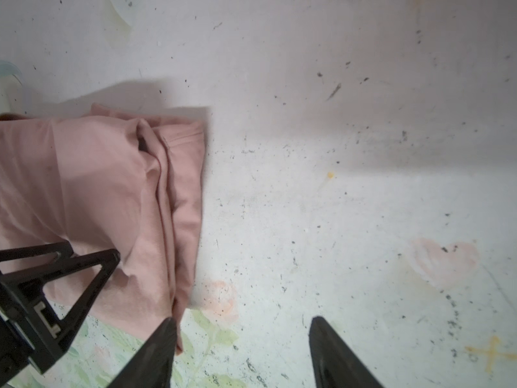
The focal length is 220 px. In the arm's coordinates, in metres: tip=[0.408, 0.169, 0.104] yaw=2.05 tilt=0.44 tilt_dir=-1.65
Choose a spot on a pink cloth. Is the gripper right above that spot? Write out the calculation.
Pink cloth: at (93, 181)
Going straight down, the gripper lands at: (282, 246)
Gap right in the image ≈ -0.173 m
Gap up in the image ≈ 0.044 m
Image right, in the arm's axes = (cos(yaw), sin(yaw)) = (cos(2.05), sin(2.05)) = (-0.461, 0.887)
Image up, in the arm's axes = (-sin(yaw), cos(yaw)) = (-0.887, -0.461)
Move = gap right × image right + gap up × image up = -0.173 × (-0.461, 0.887) + 0.044 × (-0.887, -0.461) = (0.041, -0.174) m
Goal = tip + move = (0.408, 0.169) + (0.041, -0.174) = (0.449, -0.005) m
Length of the move = √(0.041² + (-0.174)²) = 0.179 m
Lined up (within 0.02 m)? 0.179 ≥ 0.02, so no
